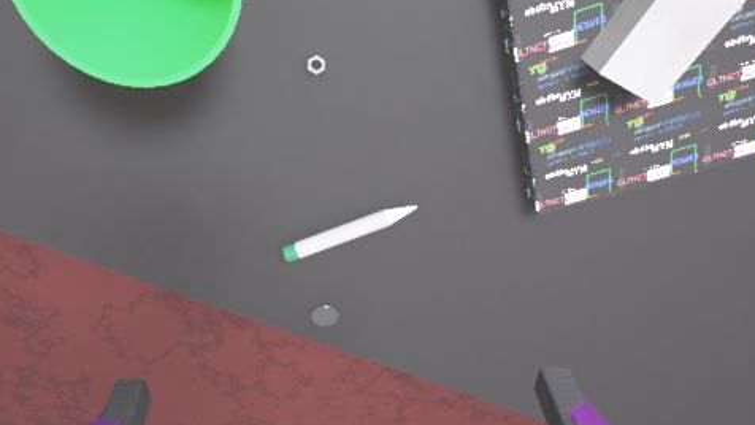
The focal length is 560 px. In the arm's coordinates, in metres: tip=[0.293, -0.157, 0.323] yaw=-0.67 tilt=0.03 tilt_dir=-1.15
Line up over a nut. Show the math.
Nut: at (318, 68)
Going straight down, the gripper lands at: (324, 55)
Error right in the picture: about -0.004 m
Error up in the picture: about -0.007 m
Picture right, in the arm's axes = (cos(yaw), sin(yaw)) = (cos(-0.67), sin(-0.67)) = (0.784, -0.621)
Picture up, in the arm's axes = (-sin(yaw), cos(yaw)) = (0.621, 0.784)
Move = error right * picture right + error up * picture up = -0.004 * (0.784, -0.621) + (-0.007) * (0.621, 0.784) = (-0.007, -0.003) m
Target = tip + move = (0.293, -0.157) + (-0.007, -0.003) = (0.286, -0.160) m
Length of the move = sqrt((-0.007)^2 + (-0.003)^2) = 0.008 m
Lined up to begin with (within 0.02 m)? 0.008 < 0.02, so yes
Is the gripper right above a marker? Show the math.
Marker: at (344, 233)
Going straight down, the gripper lands at: (324, 55)
Error right in the picture: about 0.009 m
Error up in the picture: about -0.122 m
Picture right, in the arm's axes = (cos(yaw), sin(yaw)) = (cos(-0.67), sin(-0.67)) = (0.784, -0.621)
Picture up, in the arm's axes = (-sin(yaw), cos(yaw)) = (0.621, 0.784)
Move = error right * picture right + error up * picture up = 0.009 * (0.784, -0.621) + (-0.122) * (0.621, 0.784) = (-0.069, -0.101) m
Target = tip + move = (0.293, -0.157) + (-0.069, -0.101) = (0.224, -0.258) m
Length of the move = sqrt((-0.069)^2 + (-0.101)^2) = 0.122 m
Lined up (within 0.02 m)? 0.122 >= 0.02, so no
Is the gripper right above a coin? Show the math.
Coin: at (324, 314)
Going straight down, the gripper lands at: (324, 55)
Error right in the picture: about -0.008 m
Error up in the picture: about -0.207 m
Picture right, in the arm's axes = (cos(yaw), sin(yaw)) = (cos(-0.67), sin(-0.67)) = (0.784, -0.621)
Picture up, in the arm's axes = (-sin(yaw), cos(yaw)) = (0.621, 0.784)
Move = error right * picture right + error up * picture up = -0.008 * (0.784, -0.621) + (-0.207) * (0.621, 0.784) = (-0.135, -0.157) m
Target = tip + move = (0.293, -0.157) + (-0.135, -0.157) = (0.158, -0.314) m
Length of the move = sqrt((-0.135)^2 + (-0.157)^2) = 0.207 m
Lined up (within 0.02 m)? 0.207 >= 0.02, so no
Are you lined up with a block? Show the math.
Block: at (668, 19)
Going straight down, the gripper lands at: (324, 55)
Error right in the picture: about 0.175 m
Error up in the picture: about 0.026 m
Picture right, in the arm's axes = (cos(yaw), sin(yaw)) = (cos(-0.67), sin(-0.67)) = (0.784, -0.621)
Picture up, in the arm's axes = (-sin(yaw), cos(yaw)) = (0.621, 0.784)
Move = error right * picture right + error up * picture up = 0.175 * (0.784, -0.621) + 0.026 * (0.621, 0.784) = (0.153, -0.088) m
Target = tip + move = (0.293, -0.157) + (0.153, -0.088) = (0.446, -0.245) m
Length of the move = sqrt(0.153^2 + (-0.088)^2) = 0.177 m
Lined up (within 0.02 m)? 0.177 >= 0.02, so no
